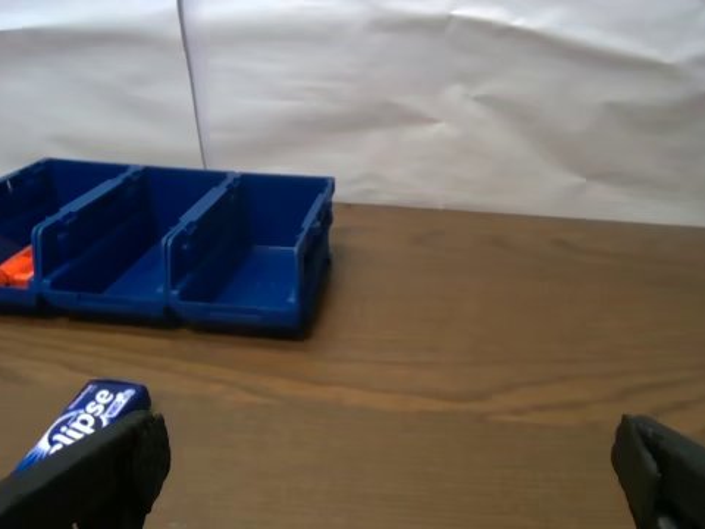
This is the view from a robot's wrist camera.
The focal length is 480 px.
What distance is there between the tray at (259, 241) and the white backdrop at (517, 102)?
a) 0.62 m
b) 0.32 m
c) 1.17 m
b

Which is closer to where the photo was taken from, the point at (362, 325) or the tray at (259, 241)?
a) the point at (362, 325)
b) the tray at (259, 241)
a

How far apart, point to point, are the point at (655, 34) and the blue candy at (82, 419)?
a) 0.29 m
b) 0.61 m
b

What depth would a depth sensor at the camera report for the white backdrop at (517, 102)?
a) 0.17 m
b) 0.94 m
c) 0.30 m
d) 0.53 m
d

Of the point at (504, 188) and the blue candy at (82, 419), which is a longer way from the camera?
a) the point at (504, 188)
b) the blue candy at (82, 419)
a

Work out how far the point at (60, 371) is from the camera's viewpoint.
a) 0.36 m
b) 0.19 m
a

